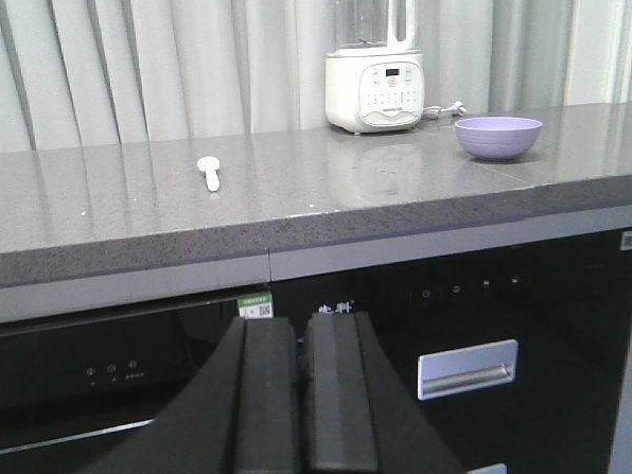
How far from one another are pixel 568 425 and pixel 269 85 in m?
0.911

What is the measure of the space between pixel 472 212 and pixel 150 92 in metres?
0.782

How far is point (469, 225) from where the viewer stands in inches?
28.79

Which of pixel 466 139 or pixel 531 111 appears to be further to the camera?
pixel 531 111

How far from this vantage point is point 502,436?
88.7 centimetres

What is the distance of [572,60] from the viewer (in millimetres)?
1397

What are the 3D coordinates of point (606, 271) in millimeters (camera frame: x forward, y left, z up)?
(831, -446, -53)

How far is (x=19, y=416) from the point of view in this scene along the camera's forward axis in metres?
0.639

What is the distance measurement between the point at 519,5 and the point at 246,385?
57.45 inches

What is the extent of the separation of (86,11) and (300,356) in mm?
1186

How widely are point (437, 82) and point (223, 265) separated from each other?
91.0cm

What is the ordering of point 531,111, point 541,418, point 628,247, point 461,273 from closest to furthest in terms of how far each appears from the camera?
point 461,273 → point 628,247 → point 541,418 → point 531,111

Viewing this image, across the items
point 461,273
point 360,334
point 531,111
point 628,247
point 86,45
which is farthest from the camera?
point 531,111

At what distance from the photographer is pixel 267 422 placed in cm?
8.5

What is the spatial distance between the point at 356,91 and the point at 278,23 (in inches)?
10.73

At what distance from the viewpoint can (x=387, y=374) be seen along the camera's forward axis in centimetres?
9.7

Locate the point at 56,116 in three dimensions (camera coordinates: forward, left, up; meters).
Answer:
(1.119, 0.564, 0.263)

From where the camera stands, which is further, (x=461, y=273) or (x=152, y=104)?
(x=152, y=104)

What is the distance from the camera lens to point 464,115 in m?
1.335

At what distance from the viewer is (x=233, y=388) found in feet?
0.299

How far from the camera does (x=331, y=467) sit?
0.076 metres

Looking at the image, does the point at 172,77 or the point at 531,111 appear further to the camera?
the point at 531,111

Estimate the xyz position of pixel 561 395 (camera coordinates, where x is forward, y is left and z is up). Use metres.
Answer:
(0.892, -0.403, -0.260)
